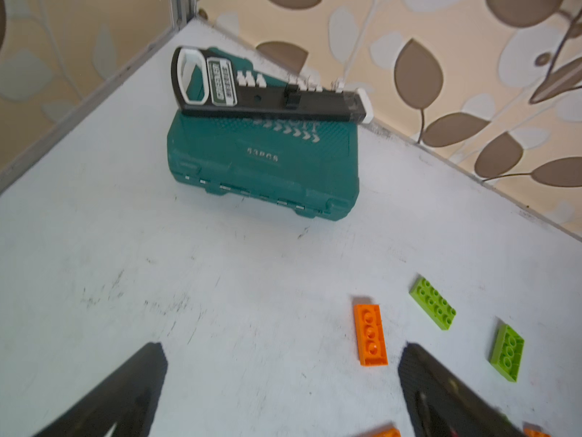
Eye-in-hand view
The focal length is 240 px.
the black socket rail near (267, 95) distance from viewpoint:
0.328 metres
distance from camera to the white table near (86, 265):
0.250 metres
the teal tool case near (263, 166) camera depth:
0.299 metres
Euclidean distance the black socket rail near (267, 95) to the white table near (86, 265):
0.285 metres
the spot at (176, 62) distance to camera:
0.313 metres
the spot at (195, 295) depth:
0.269 metres
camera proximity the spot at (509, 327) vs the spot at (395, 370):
the spot at (395, 370)
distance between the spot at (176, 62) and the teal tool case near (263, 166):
0.176 metres
